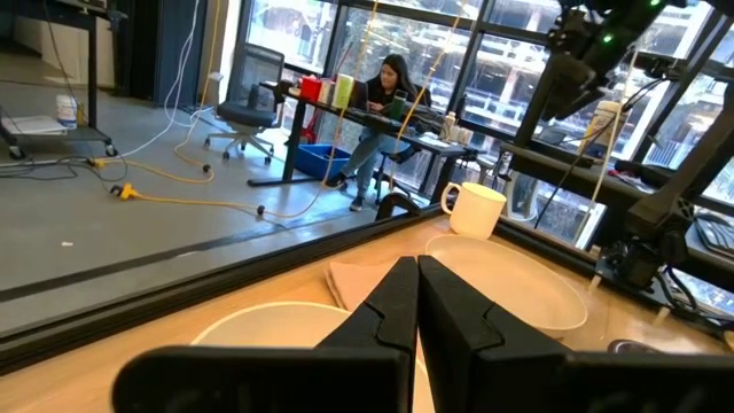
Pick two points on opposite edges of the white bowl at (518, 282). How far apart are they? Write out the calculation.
Physical size ≈ 22.8 cm
Opposite edges: (445, 235), (581, 324)
Size in pixels = √((581 - 445)² + (324 - 235)²) = 163 px
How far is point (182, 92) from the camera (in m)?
4.211
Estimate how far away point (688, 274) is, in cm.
86.8
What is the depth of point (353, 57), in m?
3.789
